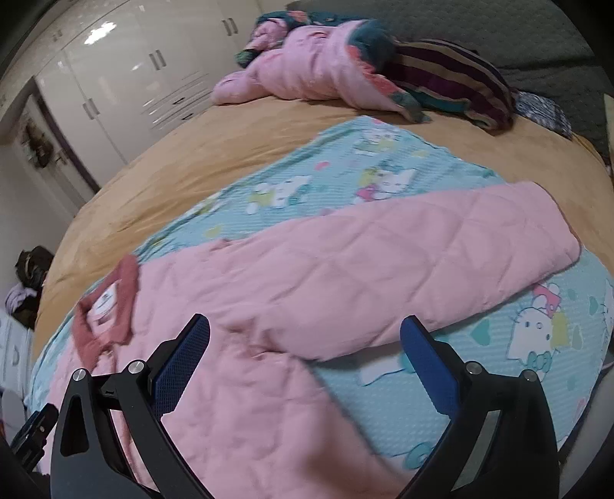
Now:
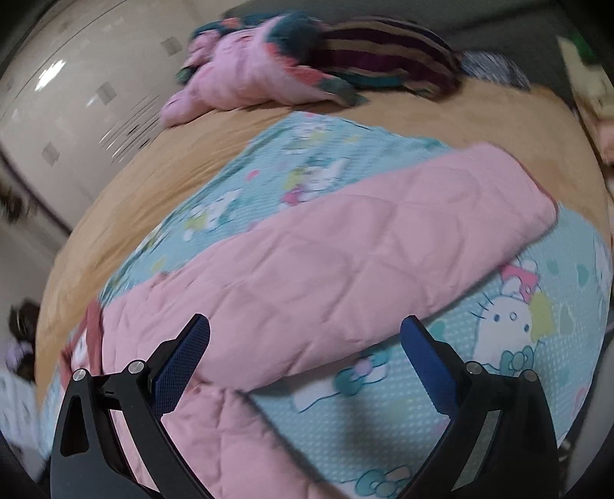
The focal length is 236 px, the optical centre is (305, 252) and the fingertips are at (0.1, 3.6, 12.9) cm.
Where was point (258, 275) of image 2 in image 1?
[348, 254]
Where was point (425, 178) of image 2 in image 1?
[484, 201]
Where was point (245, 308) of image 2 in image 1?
[338, 282]
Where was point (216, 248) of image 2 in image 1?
[294, 225]
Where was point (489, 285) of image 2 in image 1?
[524, 297]
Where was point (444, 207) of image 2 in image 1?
[498, 229]
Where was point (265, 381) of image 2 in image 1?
[349, 350]
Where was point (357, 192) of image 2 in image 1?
[432, 202]
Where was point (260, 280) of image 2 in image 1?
[352, 258]
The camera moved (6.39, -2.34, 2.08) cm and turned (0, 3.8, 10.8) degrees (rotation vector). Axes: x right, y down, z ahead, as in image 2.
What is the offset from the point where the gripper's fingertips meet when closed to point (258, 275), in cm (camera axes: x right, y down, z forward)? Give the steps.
Same point in image 1: (348, 254)
Lens distortion: small
With the camera's turn undone = (348, 254) rotated by (0, -3.8, -10.8) degrees = (332, 247)
Disparity in x = 332 - 258 = 74 px
Pixels from centre = 332 - 305 = 27 px
Depth = (focal length · move right - pixels from centre · move ahead) / disparity = (236 · 6.39 - 27 · 2.08) / 74 = (1508.04 - 56.16) / 74 = 1451.88 / 74 = 19.6 cm
Right of the camera = (x - centre x) · depth / focal length = (258 - 305) · 19.6 / 236 = -3.9 cm
Down from the camera = (y - centre y) · depth / focal length = (275 - 252) · 19.6 / 236 = 1.9 cm
From the fingertips = (right, down, depth) - fingertips = (-3.9, 1.9, 19.6) - (0.1, 3.6, 12.9) = (-4.0, -1.7, 6.7) cm
Between the fingers? no
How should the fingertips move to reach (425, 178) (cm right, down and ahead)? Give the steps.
Same point in image 1: (484, 201)
Lens distortion: too large to triangulate
Depth ≈ 21.4 cm
Right of the camera ≈ 12.5 cm
Down from the camera ≈ -7.7 cm
From the fingertips = (right, down, depth) - fingertips = (12.5, -7.7, 21.4) - (0.1, 3.6, 12.9) = (12.4, -11.3, 8.5) cm
Between the fingers? no
